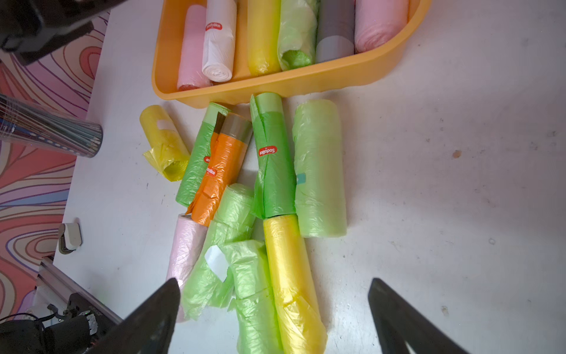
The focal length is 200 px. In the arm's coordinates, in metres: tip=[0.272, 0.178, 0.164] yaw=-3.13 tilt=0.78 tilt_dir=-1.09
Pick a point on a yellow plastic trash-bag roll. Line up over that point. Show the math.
Yellow plastic trash-bag roll: pixel (285, 245)
Spot straight below the gripper: (328, 251)
Error right in the image ≈ -0.040 m
Error up in the image ≈ 0.007 m
Image right, in the arm's axes = (cos(yaw), sin(yaw)) = (cos(-3.13), sin(-3.13)) = (-1.000, -0.012)
Image up, in the arm's axes = (-sin(yaw), cos(yaw)) = (0.012, -1.000)
Move = error right × image right + error up × image up = -0.040 × (-1.000, -0.012) + 0.007 × (0.012, -1.000) = (0.040, -0.007) m
Goal = tip + move = (0.272, 0.178) + (0.040, -0.007) = (0.312, 0.171) m
Length of the move = √(0.040² + (-0.007)²) = 0.041 m
Already lined up (within 0.02 m)? 0.041 ≥ 0.02, so no
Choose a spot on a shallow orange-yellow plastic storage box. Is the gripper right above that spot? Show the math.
Shallow orange-yellow plastic storage box: pixel (276, 84)
Spot straight below the gripper: (328, 251)
Error right in the image ≈ -0.039 m
Error up in the image ≈ 0.176 m
Image right, in the arm's axes = (cos(yaw), sin(yaw)) = (cos(-3.13), sin(-3.13)) = (-1.000, -0.012)
Image up, in the arm's axes = (-sin(yaw), cos(yaw)) = (0.012, -1.000)
Move = error right × image right + error up × image up = -0.039 × (-1.000, -0.012) + 0.176 × (0.012, -1.000) = (0.041, -0.176) m
Goal = tip + move = (0.272, 0.178) + (0.041, -0.176) = (0.313, 0.002) m
Length of the move = √(0.041² + (-0.176)²) = 0.181 m
Lined up (within 0.02 m)? 0.181 ≥ 0.02, so no
